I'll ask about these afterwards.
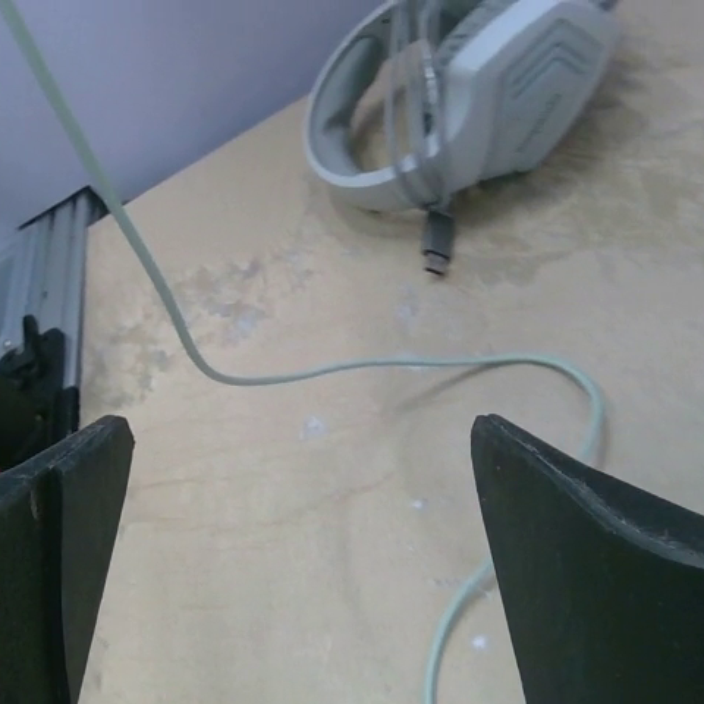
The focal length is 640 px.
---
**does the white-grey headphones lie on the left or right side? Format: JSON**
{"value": "right"}

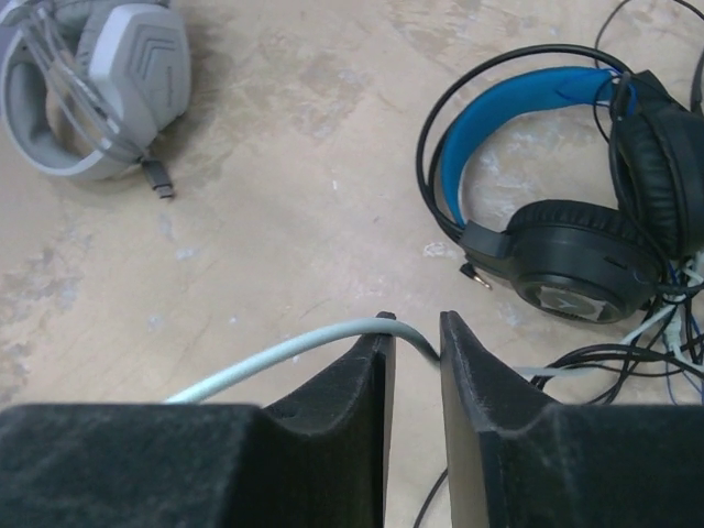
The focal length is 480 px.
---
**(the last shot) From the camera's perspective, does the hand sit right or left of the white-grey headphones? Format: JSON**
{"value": "right"}

